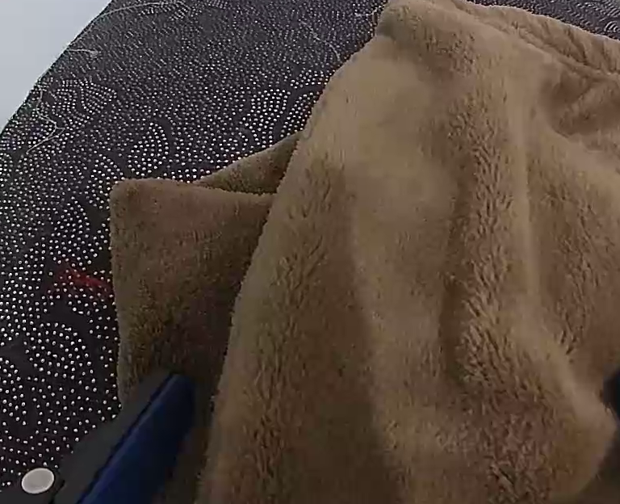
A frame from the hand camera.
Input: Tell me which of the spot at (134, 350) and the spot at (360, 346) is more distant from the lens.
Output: The spot at (134, 350)
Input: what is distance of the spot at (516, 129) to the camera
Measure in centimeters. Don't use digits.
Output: Twelve centimetres
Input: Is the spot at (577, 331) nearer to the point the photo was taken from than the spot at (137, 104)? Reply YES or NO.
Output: YES
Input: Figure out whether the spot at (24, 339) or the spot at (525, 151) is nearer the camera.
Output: The spot at (525, 151)
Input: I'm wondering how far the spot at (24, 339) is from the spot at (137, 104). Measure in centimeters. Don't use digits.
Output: Twelve centimetres
